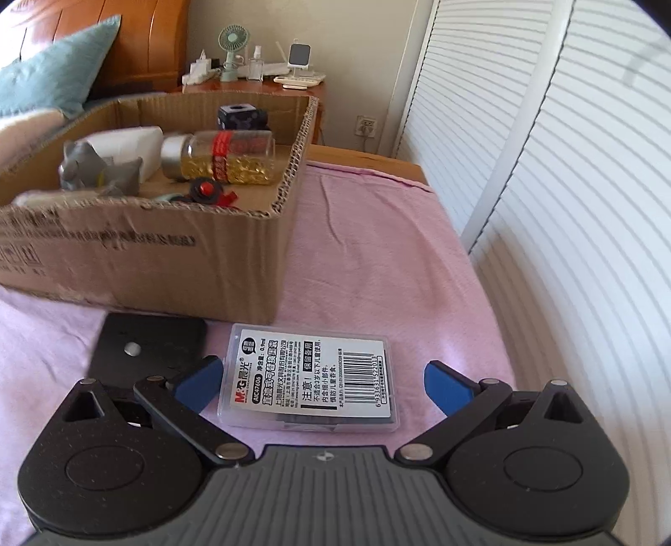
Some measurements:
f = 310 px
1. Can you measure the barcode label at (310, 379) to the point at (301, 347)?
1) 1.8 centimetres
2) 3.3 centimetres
1
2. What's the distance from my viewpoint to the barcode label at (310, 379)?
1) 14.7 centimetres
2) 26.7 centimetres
1
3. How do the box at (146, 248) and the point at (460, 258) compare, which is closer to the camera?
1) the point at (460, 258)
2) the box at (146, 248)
2
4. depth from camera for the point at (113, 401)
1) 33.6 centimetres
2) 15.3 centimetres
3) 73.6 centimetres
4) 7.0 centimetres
4
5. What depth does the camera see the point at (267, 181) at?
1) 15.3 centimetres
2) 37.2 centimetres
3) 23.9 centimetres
3
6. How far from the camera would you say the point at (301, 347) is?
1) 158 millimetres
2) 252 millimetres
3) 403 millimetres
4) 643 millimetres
1
